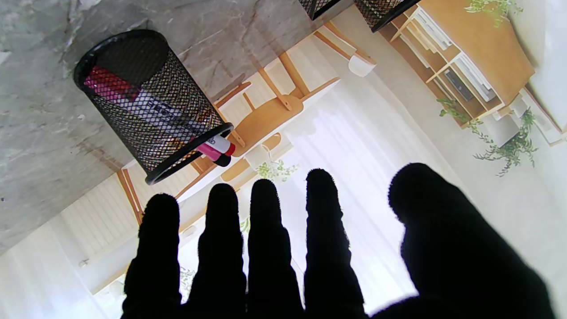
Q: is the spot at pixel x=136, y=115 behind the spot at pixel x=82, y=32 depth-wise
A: yes
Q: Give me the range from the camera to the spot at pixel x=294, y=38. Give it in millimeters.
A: 457
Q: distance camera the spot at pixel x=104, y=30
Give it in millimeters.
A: 161
